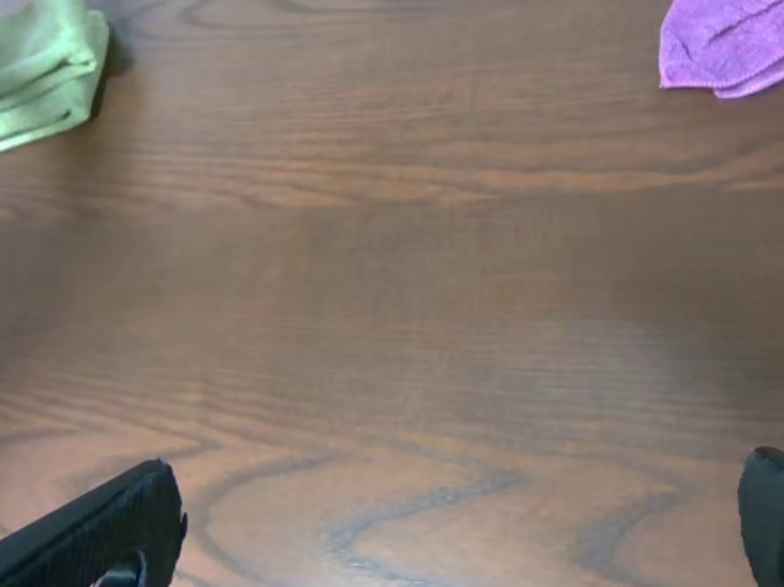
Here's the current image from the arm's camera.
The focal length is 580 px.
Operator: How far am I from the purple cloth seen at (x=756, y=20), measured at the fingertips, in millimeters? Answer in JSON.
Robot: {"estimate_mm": 385}
